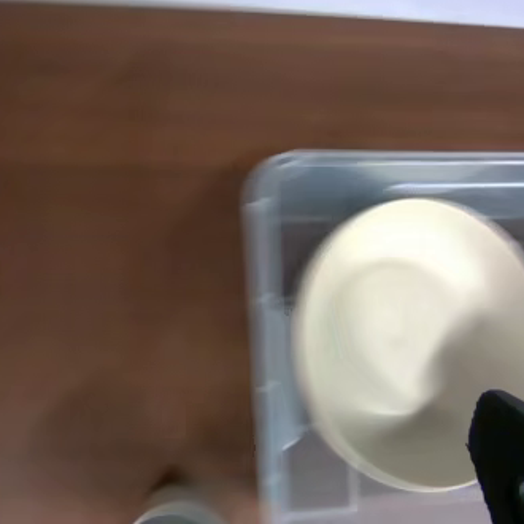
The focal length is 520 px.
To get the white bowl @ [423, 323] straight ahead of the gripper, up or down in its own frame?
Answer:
down
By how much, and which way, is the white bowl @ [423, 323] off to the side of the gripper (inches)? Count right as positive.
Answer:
+6.1
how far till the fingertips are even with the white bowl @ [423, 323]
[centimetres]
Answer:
27.5
